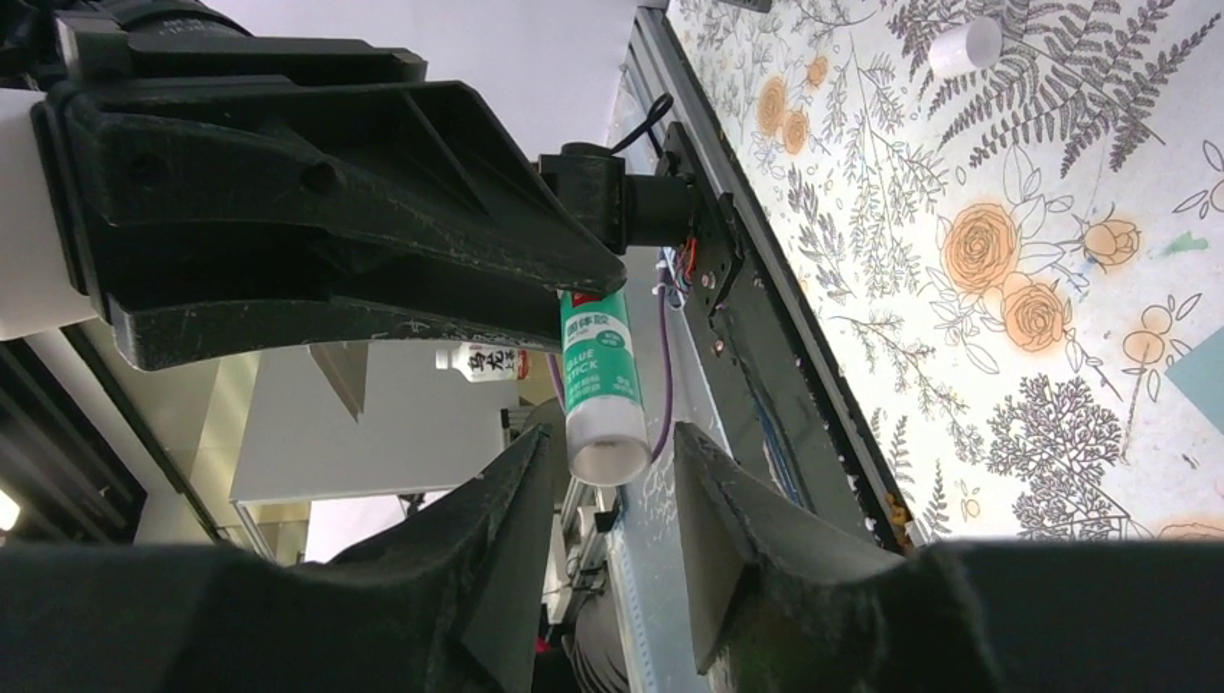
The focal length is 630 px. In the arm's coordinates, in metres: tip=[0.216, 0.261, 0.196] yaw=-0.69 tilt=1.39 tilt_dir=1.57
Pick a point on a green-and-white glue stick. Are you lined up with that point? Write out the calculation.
Green-and-white glue stick: at (605, 419)
Spot straight below the gripper: (1178, 404)
Gap right in the picture ≈ 0.007 m (measured in the arm's xy plane; from this camera angle, the point appears left of the landing spot)
Gap up in the picture ≈ 0.004 m
Picture right, in the arm's axes = (cos(yaw), sin(yaw)) = (cos(-0.69), sin(-0.69)) = (0.771, -0.637)
Picture up, in the arm's axes = (-sin(yaw), cos(yaw)) = (0.637, 0.771)
Move = gap right × picture right + gap up × picture up = 0.007 × (0.771, -0.637) + 0.004 × (0.637, 0.771) = (0.008, -0.001) m
Goal = tip + move = (0.216, 0.261) + (0.008, -0.001) = (0.224, 0.260) m
Length of the move = √(0.008² + (-0.001)²) = 0.008 m
Lined up (within 0.02 m)? 0.008 < 0.02, so yes
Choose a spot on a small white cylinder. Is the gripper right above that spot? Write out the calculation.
Small white cylinder: at (966, 49)
Spot straight below the gripper: (1178, 404)
Gap right in the picture ≈ -0.065 m
Gap up in the picture ≈ 0.142 m
Picture right, in the arm's axes = (cos(yaw), sin(yaw)) = (cos(-0.69), sin(-0.69)) = (0.771, -0.637)
Picture up, in the arm's axes = (-sin(yaw), cos(yaw)) = (0.637, 0.771)
Move = gap right × picture right + gap up × picture up = -0.065 × (0.771, -0.637) + 0.142 × (0.637, 0.771) = (0.040, 0.151) m
Goal = tip + move = (0.216, 0.261) + (0.040, 0.151) = (0.256, 0.412) m
Length of the move = √(0.040² + 0.151²) = 0.156 m
Lined up (within 0.02 m)? 0.156 ≥ 0.02, so no
